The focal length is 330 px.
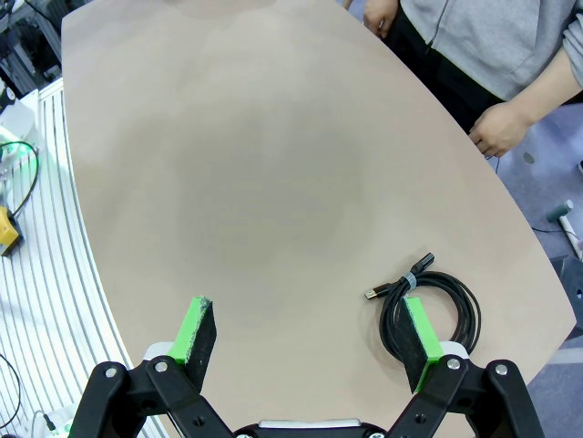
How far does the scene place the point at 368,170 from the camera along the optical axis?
448mm

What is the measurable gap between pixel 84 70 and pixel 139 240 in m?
0.418

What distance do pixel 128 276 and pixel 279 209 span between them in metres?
0.217

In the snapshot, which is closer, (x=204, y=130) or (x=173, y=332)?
(x=173, y=332)

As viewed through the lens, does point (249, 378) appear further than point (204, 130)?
No

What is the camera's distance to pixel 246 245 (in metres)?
0.405

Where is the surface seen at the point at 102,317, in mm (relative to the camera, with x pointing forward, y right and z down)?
(500, -340, 160)

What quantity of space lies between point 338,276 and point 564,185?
1984 mm

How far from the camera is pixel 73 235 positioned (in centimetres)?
54.8

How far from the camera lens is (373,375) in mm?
356

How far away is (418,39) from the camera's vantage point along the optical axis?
0.576 meters

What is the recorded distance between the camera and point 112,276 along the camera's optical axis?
38.4cm

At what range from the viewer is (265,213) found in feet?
1.381

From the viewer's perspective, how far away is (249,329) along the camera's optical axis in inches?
14.59

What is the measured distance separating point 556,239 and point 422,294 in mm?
1617

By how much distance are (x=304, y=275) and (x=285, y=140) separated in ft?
0.637

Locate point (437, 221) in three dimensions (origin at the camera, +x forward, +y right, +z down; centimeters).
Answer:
(42.6, 20.0, -0.8)

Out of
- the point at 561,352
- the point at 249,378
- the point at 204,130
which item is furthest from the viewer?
the point at 561,352

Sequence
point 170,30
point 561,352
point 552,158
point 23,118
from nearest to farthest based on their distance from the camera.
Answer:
point 170,30 < point 23,118 < point 561,352 < point 552,158

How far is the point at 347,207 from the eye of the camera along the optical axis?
1.403 feet

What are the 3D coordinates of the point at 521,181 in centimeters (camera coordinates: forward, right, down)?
(149.6, 126.3, -25.2)

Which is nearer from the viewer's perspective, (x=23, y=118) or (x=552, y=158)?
(x=23, y=118)

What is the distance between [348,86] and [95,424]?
543 millimetres
